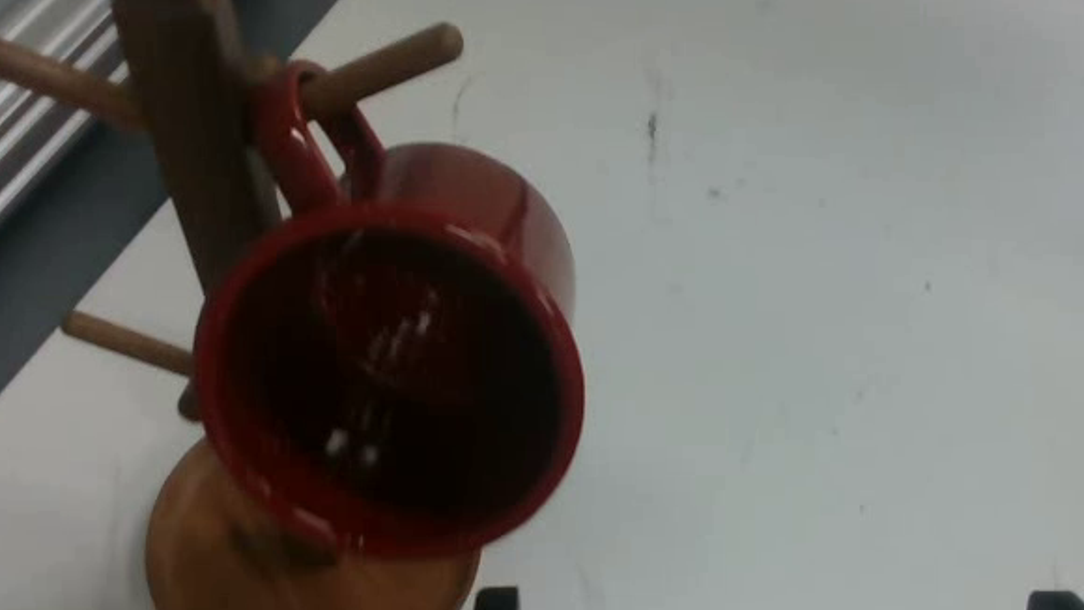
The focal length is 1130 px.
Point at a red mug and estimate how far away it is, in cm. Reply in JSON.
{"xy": [391, 378], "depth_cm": 36.3}
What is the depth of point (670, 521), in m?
0.550
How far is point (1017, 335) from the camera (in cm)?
62.8
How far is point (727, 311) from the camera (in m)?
0.621
